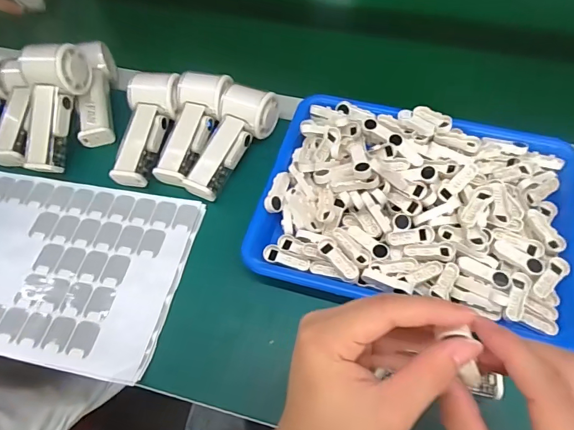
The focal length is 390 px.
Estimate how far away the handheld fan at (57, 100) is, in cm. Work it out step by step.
Endpoints: (54, 44), (60, 173)
Physical size ~ 15.7 cm
Size in the image = sqrt((60 - 54)**2 + (173 - 44)**2) = 129 px
Distance from the camera = focal length * physical size / size in the image = 390 * 15.7 / 129 = 47.5 cm
